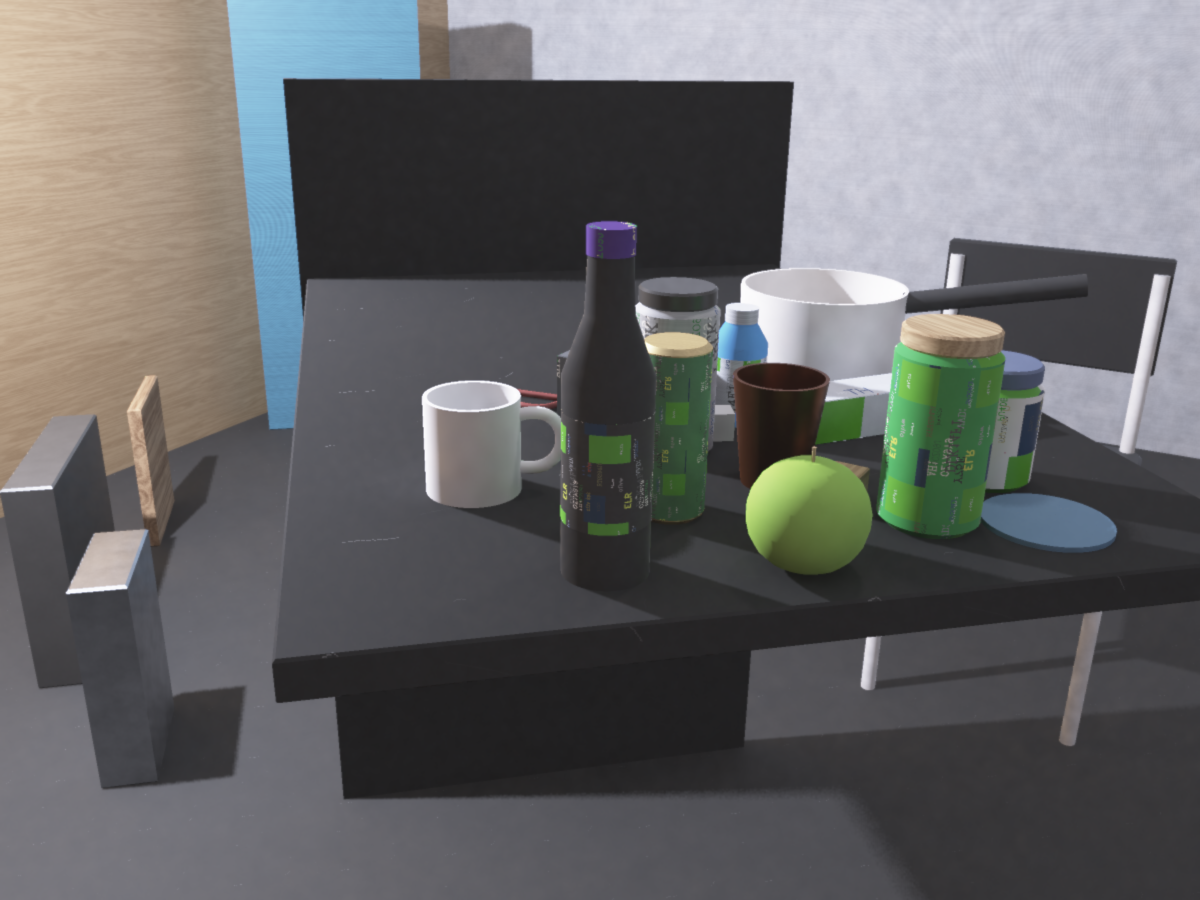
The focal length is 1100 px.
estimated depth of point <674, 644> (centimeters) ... 68.7
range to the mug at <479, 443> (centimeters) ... 81.4
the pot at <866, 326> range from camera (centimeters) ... 107.1
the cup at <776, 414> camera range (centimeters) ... 83.2
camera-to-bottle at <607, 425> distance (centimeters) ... 67.1
